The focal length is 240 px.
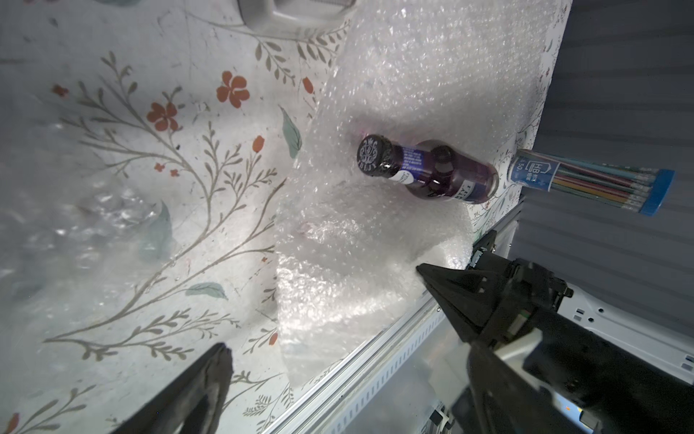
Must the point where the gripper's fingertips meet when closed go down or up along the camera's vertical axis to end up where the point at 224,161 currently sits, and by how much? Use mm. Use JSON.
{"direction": "up", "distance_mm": 80}

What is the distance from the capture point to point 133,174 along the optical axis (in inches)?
4.49

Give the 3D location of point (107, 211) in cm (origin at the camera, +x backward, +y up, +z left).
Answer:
(-11.2, 0.2, 11.0)

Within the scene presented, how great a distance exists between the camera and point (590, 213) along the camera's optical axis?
578 mm

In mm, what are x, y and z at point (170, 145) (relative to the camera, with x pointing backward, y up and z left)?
(-120, 33, 87)

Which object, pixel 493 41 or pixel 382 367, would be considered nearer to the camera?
pixel 493 41

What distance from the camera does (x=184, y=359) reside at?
15.7 cm

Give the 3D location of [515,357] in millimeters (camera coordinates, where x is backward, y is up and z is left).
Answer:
(-190, -103, -133)

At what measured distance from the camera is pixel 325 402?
287 mm

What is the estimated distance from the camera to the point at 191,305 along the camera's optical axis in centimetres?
15.0

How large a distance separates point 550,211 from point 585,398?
603 mm

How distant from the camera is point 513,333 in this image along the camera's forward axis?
0.187m

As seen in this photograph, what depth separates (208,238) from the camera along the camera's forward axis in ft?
0.477

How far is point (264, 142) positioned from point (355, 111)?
7.8 cm

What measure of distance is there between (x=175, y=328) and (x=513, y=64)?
48.5 centimetres

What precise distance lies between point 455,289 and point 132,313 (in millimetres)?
231

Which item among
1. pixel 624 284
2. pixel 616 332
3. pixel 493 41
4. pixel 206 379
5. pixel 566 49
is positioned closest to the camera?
pixel 206 379

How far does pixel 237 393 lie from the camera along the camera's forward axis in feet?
0.638

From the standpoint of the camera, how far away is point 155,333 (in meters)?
0.141

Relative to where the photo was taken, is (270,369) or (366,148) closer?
(366,148)

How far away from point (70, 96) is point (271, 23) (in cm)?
8.9

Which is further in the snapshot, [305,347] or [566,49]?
[566,49]

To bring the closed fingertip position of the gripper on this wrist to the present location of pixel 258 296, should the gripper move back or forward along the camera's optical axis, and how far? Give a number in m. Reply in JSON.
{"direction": "forward", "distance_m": 0.086}

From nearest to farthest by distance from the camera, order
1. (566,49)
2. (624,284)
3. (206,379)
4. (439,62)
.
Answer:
(206,379) → (439,62) → (566,49) → (624,284)

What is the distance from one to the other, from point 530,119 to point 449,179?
17.00 inches

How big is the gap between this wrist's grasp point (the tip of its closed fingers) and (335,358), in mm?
181

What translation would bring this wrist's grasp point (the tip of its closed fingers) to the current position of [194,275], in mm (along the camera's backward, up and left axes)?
(-51, 18, 92)
